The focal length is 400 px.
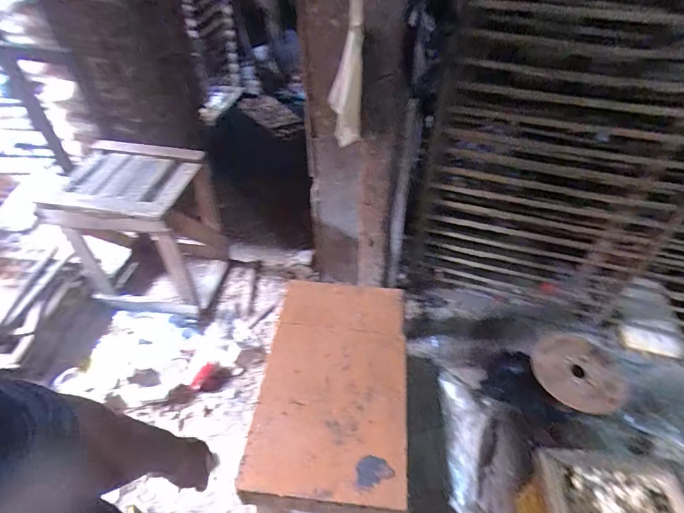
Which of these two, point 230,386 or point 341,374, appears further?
point 230,386

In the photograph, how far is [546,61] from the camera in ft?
4.044

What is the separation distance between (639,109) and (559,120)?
0.719ft

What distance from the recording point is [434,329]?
1.709 metres

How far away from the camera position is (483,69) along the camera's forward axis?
1.236m

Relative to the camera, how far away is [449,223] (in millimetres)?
1643

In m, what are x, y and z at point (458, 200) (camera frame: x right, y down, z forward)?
(0.454, -0.217, 1.570)

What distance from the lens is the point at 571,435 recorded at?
1.298 meters

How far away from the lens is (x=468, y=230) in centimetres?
165.6

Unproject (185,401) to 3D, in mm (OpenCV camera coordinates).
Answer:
(-564, 525, 1452)

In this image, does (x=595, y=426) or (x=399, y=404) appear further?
(x=595, y=426)

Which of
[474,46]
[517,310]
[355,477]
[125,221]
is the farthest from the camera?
[517,310]

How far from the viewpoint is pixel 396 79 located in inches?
39.09

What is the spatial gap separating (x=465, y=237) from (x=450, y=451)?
0.820 metres

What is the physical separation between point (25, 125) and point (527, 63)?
2083 millimetres

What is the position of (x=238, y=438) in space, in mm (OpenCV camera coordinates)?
(-358, 631, 1391)

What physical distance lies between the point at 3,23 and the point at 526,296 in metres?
2.243

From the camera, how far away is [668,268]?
4.803ft

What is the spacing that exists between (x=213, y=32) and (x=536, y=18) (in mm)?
1830

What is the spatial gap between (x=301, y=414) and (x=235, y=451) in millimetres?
487

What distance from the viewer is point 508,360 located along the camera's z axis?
4.841 ft

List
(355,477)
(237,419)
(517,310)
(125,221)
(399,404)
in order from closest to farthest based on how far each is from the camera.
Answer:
1. (355,477)
2. (399,404)
3. (125,221)
4. (237,419)
5. (517,310)

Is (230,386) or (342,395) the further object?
(230,386)
